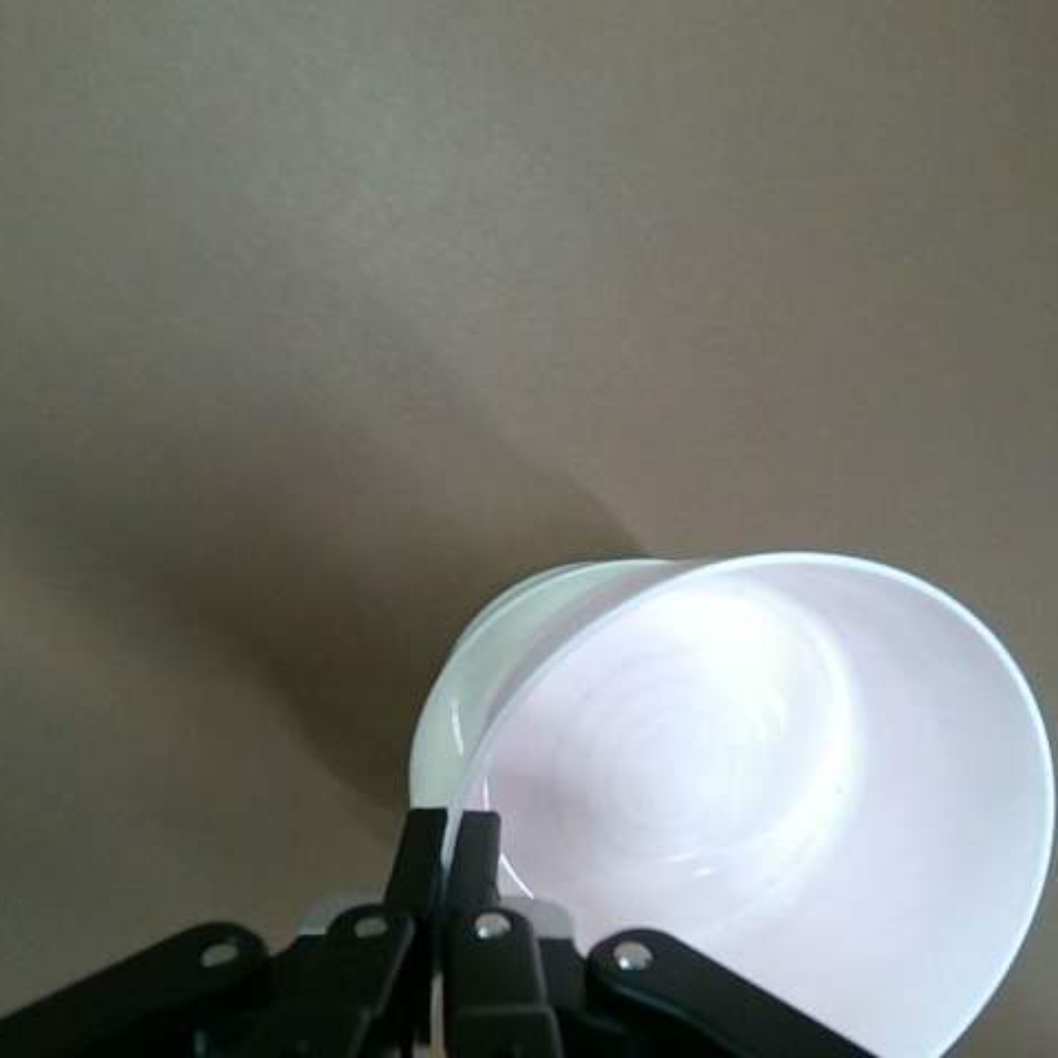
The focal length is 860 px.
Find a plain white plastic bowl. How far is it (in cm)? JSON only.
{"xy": [770, 759], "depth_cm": 21.0}
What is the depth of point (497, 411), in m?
0.250
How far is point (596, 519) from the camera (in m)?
0.262
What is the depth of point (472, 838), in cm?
14.8
